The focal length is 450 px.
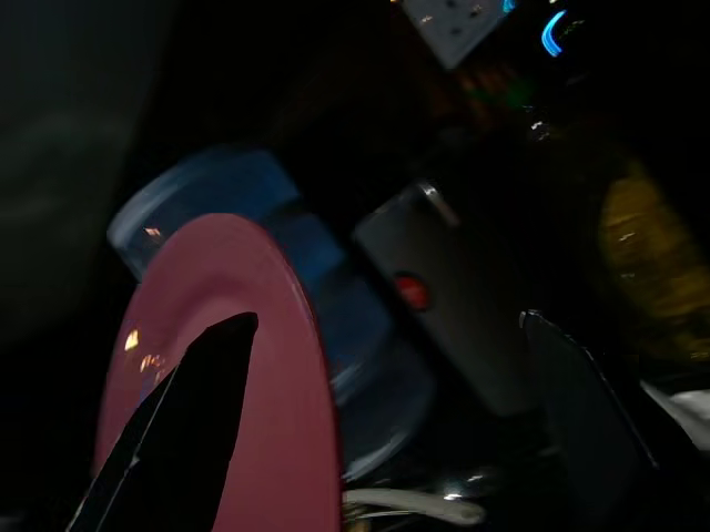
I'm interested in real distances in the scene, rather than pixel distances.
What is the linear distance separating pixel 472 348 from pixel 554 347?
0.339 metres

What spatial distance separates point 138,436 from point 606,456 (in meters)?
0.076

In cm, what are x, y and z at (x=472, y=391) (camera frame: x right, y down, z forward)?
(13.5, 16.5, 52.3)

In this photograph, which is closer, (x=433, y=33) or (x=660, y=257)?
(x=660, y=257)

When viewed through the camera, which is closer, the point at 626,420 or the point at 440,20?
the point at 626,420

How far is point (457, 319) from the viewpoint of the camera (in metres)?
0.414

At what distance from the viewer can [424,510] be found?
0.376 metres

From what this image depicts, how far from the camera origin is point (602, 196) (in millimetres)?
355

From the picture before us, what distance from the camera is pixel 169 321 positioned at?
0.265 meters

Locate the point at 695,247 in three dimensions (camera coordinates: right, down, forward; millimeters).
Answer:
(251, -3, 330)

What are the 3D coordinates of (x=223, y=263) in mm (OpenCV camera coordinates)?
(-67, 5, 220)

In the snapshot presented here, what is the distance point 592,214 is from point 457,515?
10.58 inches

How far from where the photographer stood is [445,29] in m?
0.421

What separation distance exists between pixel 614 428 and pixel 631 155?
0.320 m

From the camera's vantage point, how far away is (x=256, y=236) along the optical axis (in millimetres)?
190

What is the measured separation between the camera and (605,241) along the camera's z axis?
37.2 cm

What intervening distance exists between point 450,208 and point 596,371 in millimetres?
223

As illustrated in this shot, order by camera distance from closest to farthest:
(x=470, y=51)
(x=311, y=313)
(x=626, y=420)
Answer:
1. (x=626, y=420)
2. (x=311, y=313)
3. (x=470, y=51)

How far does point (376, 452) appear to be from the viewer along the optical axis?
500 millimetres

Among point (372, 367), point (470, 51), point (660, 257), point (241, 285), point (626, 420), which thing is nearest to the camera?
point (626, 420)

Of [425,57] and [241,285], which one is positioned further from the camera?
[425,57]

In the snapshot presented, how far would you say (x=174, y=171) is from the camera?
0.492m

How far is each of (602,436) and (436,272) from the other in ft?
1.089
